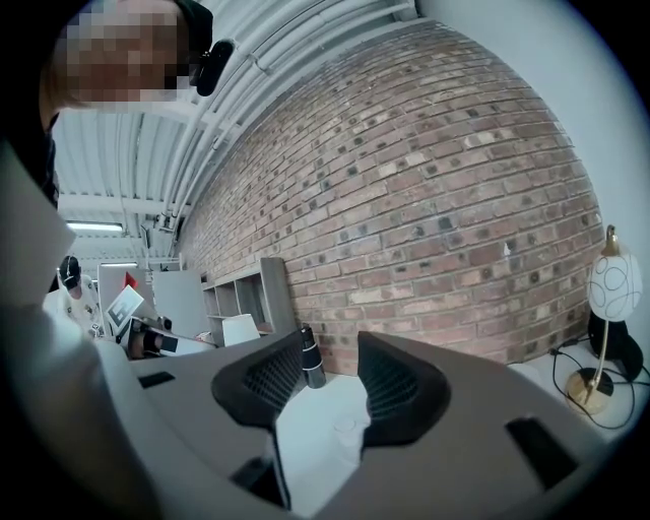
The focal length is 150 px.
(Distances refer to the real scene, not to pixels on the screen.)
measured distance the spot at pixel x=288, y=171 to the spot at pixel x=199, y=150	1163 millimetres
camera depth of the spot at pixel x=288, y=171	728 millimetres
depth of the spot at pixel x=405, y=313	462 millimetres
closer one (the spot at pixel x=221, y=152, the spot at pixel x=360, y=135)	the spot at pixel x=360, y=135
front-most of the spot at pixel x=199, y=150, the spot at pixel x=431, y=166	the spot at pixel x=431, y=166
